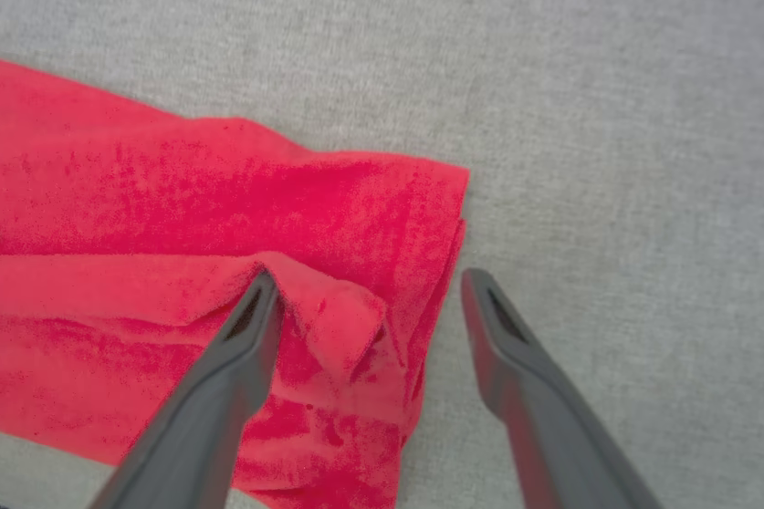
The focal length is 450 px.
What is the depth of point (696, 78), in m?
0.15
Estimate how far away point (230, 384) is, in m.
0.08
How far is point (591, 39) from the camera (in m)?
0.16
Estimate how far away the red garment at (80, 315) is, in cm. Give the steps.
Real size: about 13.4 cm
Endpoints: (50, 445), (130, 101)
Size in pixels = sqrt((130 - 50)^2 + (445 - 101)^2) = 353 px
Distance = focal length * real size / size in pixels = 450 * 13.4 / 353 = 17.1 cm
